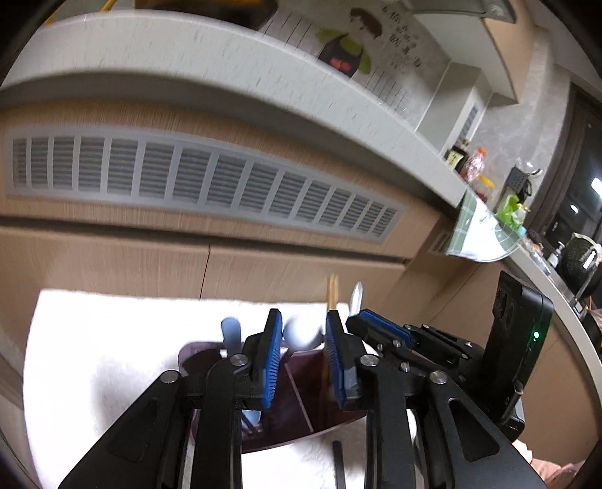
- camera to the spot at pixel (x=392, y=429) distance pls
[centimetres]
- Around 4.5 centimetres
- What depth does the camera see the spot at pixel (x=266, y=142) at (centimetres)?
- Around 21.3 centimetres
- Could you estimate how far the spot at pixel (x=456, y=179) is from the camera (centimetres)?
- Around 33.7 centimetres
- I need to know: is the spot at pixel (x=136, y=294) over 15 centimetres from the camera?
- Yes
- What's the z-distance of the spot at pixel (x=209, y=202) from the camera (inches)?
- Around 9.0 inches
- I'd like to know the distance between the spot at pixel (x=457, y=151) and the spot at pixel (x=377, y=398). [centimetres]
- Around 109.3 centimetres
